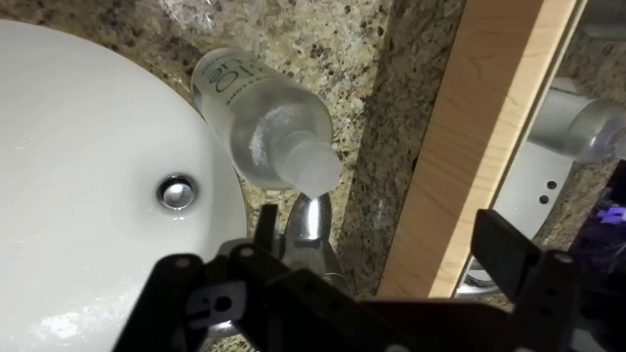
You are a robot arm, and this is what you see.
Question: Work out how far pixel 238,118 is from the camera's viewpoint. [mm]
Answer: Estimated at 177 mm.

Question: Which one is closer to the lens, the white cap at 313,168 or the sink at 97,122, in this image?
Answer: The white cap, it seems.

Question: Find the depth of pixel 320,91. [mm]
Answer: The camera is 316 mm from pixel 320,91.

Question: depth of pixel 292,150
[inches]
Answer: Looks like 6.2 in.

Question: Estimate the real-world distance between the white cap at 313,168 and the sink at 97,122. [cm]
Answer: ~19.3 cm

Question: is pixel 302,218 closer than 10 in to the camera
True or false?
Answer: false

